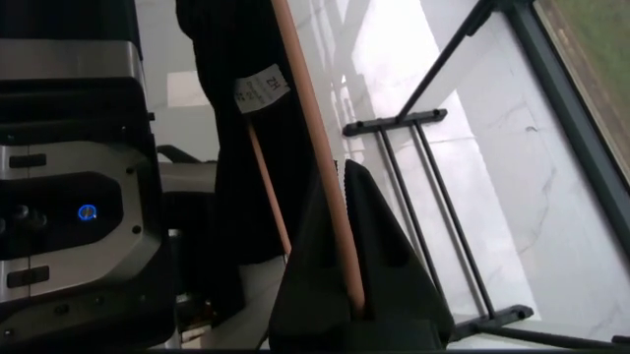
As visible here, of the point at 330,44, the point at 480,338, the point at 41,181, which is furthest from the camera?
the point at 330,44

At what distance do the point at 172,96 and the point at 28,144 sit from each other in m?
0.836

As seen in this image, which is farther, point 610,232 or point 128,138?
point 610,232

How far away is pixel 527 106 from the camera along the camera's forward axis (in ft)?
4.193

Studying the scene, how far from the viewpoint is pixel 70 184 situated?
0.969 feet

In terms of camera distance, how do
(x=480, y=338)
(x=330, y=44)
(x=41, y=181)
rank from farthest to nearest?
(x=330, y=44), (x=480, y=338), (x=41, y=181)

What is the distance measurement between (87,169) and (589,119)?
1.609 m

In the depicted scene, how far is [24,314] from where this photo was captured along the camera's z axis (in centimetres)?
25.6

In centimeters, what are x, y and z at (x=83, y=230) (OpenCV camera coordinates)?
(-21.4, 5.0, 29.2)

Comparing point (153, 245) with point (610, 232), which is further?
point (610, 232)

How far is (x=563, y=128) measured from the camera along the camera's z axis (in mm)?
1261

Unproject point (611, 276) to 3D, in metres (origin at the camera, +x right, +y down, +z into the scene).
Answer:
(1.036, 0.349, 1.083)

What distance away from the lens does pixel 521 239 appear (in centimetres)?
109.1

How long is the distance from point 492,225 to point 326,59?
860 millimetres

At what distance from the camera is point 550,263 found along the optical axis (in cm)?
107.5

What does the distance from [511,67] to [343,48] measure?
72.9cm

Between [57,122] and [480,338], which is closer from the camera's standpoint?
[57,122]

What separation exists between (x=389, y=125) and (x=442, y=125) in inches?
8.92

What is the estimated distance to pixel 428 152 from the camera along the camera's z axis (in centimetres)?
113.5

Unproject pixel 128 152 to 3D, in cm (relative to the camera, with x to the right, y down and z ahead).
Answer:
(-18.3, -2.3, 31.3)

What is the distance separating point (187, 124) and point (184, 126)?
0.038 feet

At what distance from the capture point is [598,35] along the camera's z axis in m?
1.180

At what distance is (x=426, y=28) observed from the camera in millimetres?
1352
